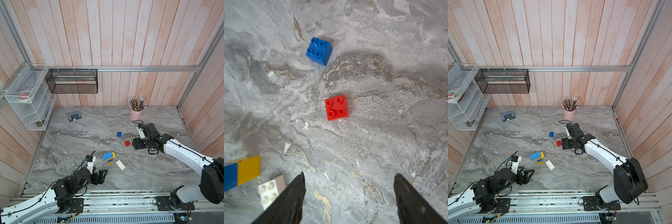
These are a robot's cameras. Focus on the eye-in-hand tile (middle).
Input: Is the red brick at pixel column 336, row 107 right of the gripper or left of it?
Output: Left, no doubt.
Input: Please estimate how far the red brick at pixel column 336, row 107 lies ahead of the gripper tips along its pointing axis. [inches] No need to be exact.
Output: Approx. 4 inches.
